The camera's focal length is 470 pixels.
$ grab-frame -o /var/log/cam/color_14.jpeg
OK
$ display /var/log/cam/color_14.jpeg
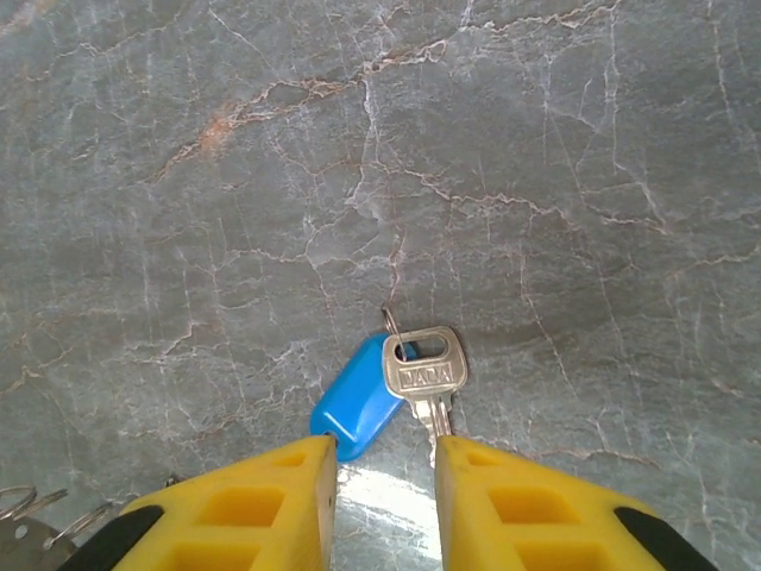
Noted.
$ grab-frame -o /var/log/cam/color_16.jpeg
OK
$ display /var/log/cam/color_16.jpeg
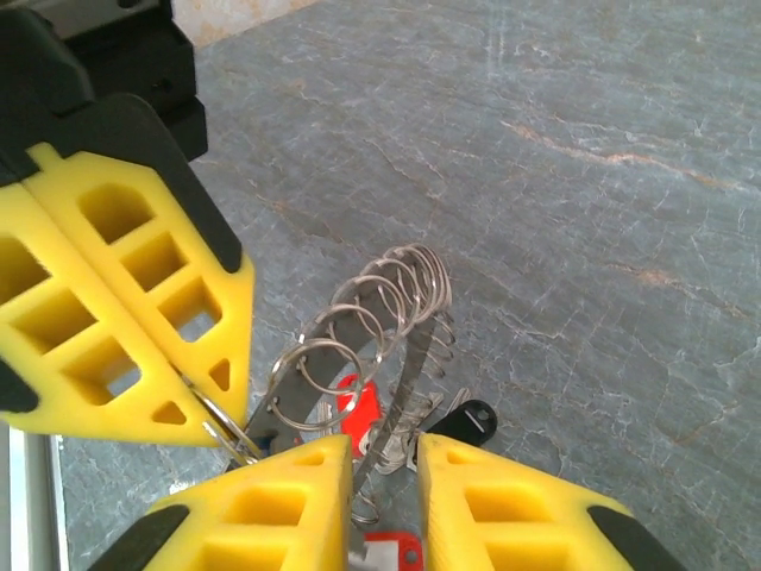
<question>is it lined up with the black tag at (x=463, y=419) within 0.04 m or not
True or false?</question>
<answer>false</answer>
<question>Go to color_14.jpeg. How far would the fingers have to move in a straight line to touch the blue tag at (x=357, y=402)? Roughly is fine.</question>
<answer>Distance is 0.05 m.</answer>
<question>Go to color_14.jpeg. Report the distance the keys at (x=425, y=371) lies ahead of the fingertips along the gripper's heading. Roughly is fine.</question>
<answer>0.05 m ahead.</answer>
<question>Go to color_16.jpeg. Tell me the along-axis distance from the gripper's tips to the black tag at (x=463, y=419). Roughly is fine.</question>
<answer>0.11 m.</answer>
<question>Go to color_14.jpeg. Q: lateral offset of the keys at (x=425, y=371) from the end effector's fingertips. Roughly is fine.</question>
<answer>I'd say 0.01 m to the right.</answer>
